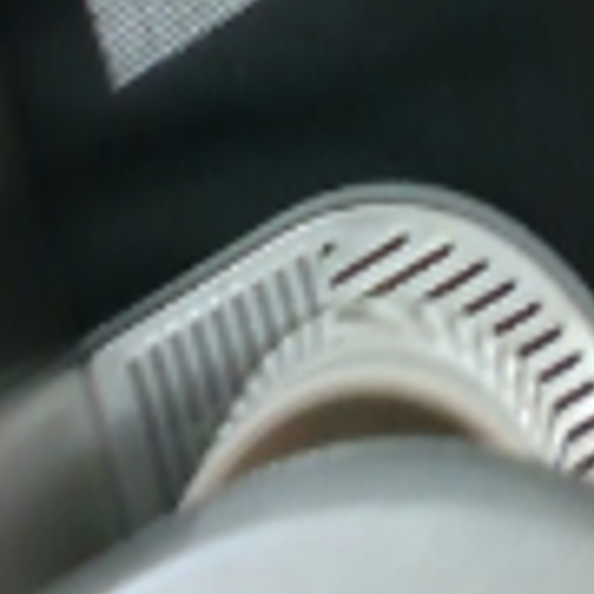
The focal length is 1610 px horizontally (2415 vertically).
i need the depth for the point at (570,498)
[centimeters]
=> I'd say 13.5 centimeters.
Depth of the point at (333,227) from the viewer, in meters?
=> Its depth is about 0.399 meters.
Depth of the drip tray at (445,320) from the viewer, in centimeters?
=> Maybe 39.5 centimeters.
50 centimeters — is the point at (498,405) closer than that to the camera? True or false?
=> True.
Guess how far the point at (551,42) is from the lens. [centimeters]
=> Roughly 41.8 centimeters.
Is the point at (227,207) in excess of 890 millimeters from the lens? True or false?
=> False.
